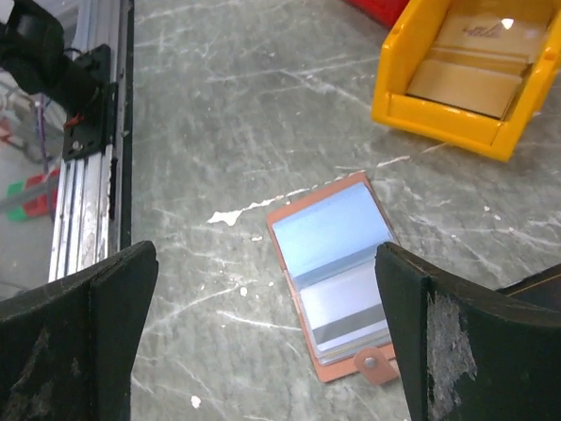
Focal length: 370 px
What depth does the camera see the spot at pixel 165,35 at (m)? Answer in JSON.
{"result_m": 0.546}
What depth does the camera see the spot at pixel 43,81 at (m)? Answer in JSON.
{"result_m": 0.461}
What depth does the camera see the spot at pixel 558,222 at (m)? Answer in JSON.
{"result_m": 0.285}
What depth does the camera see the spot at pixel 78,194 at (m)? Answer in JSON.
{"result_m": 0.489}
